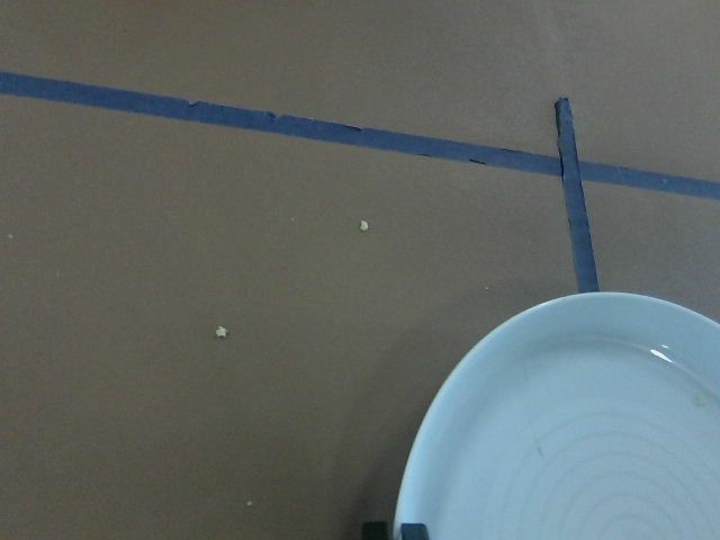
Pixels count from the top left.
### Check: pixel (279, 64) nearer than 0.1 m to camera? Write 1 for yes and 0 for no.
0

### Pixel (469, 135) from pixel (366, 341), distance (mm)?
I get 113 mm.

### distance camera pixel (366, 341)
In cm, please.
20.0 cm or so.

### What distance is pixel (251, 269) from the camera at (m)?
It's about 0.199 m away.

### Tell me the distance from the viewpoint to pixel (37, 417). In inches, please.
Roughly 6.6 in.

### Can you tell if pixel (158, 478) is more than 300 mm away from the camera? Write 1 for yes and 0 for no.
0

